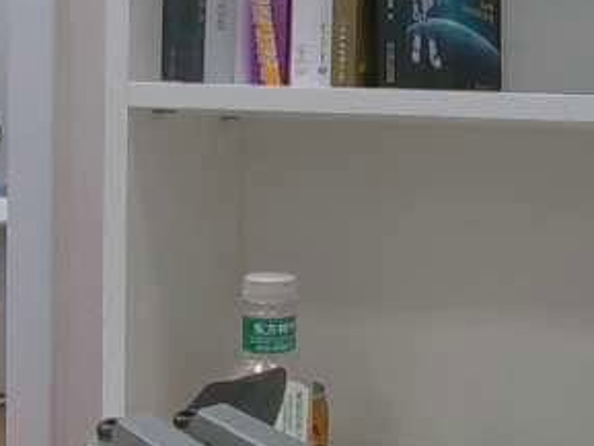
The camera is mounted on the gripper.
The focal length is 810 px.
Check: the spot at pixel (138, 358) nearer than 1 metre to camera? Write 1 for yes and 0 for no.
1
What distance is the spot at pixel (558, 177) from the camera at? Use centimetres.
75.4 centimetres
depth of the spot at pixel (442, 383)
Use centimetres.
80.4 centimetres
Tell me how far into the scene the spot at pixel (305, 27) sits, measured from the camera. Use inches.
24.8 inches
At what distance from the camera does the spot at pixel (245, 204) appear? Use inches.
33.3 inches
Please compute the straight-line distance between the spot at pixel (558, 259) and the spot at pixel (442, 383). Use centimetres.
16.9 centimetres
